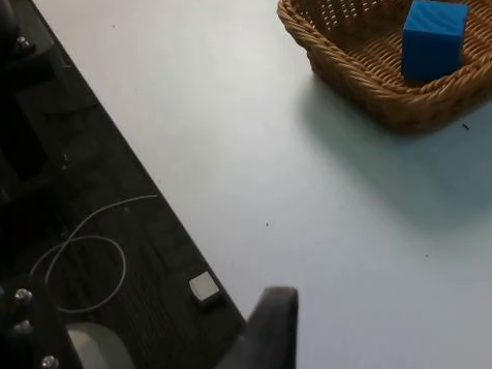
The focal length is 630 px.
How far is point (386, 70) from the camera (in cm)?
58.3
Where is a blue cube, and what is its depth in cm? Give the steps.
Pixel: (434, 27)
Endpoints: (402, 37), (462, 45)
Span in pixels = √((462 - 402)² + (45 - 37)²) = 61 px
True span ≈ 5.1 cm
Distance = focal length × true span / span in pixels = 630 × 5.1 / 61 = 52.7 cm
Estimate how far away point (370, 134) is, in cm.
54.2
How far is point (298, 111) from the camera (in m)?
0.566
